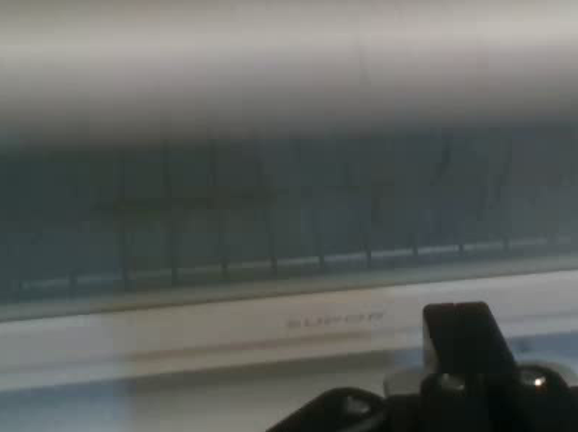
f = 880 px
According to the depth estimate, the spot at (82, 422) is 42 centimeters from the camera.
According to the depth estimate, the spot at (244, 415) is 43 centimeters from the camera.
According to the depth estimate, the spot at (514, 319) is 40 centimeters from the camera.
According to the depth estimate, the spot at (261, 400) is 43 centimeters from the camera.
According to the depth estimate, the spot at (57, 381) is 38 centimeters from the camera.
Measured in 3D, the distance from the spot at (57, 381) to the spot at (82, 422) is 5 centimeters.
